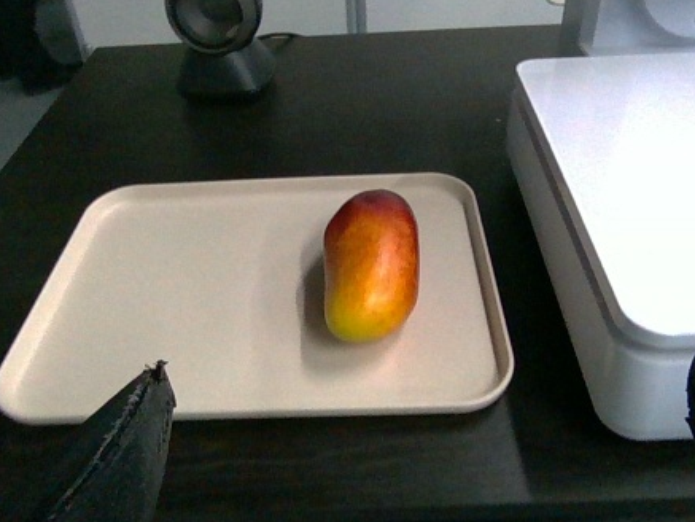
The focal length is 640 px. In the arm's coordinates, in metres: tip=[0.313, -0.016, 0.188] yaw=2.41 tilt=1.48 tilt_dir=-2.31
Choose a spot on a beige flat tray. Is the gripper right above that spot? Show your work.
Beige flat tray: at (196, 296)
Where the gripper would land: below the picture
Error right in the picture ≈ -0.130 m
Error up in the picture ≈ 0.260 m
Picture right, in the arm's axes = (cos(yaw), sin(yaw)) = (cos(2.41), sin(2.41)) = (-0.744, 0.668)
Picture up, in the arm's axes = (-sin(yaw), cos(yaw)) = (-0.668, -0.744)
Move = error right × picture right + error up × picture up = -0.130 × (-0.744, 0.668) + 0.260 × (-0.668, -0.744) = (-0.077, -0.280) m
New position = tip + move = (0.313, -0.016) + (-0.077, -0.280) = (0.236, -0.296) m
Length of the move = √((-0.077)² + (-0.280)²) = 0.290 m
Lined up (within 0.02 m)? 0.290 ≥ 0.02, so no
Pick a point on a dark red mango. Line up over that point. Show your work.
Dark red mango: at (369, 266)
Where the gripper would land: below the picture
Error right in the picture ≈ -0.011 m
Error up in the picture ≈ 0.224 m
Picture right, in the arm's axes = (cos(yaw), sin(yaw)) = (cos(2.41), sin(2.41)) = (-0.744, 0.668)
Picture up, in the arm's axes = (-sin(yaw), cos(yaw)) = (-0.668, -0.744)
Move = error right × picture right + error up × picture up = -0.011 × (-0.744, 0.668) + 0.224 × (-0.668, -0.744) = (-0.141, -0.174) m
New position = tip + move = (0.313, -0.016) + (-0.141, -0.174) = (0.172, -0.190) m
Length of the move = √((-0.141)² + (-0.174)²) = 0.224 m
Lined up before the move (within 0.02 m)? 0.224 ≥ 0.02, so no
